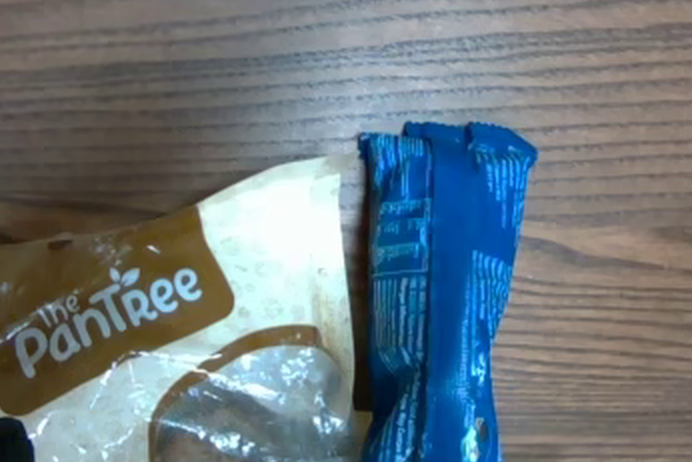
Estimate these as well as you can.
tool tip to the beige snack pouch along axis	3 in
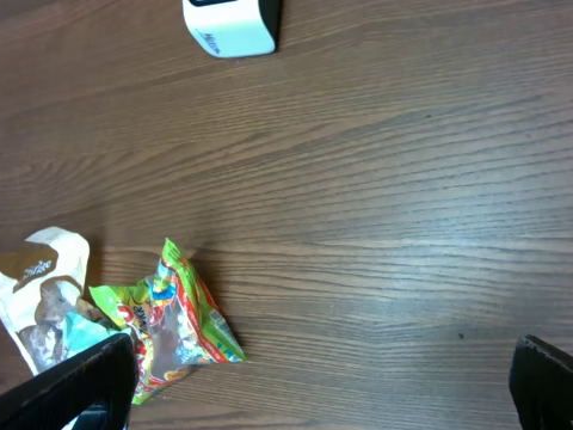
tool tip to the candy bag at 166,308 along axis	9 in
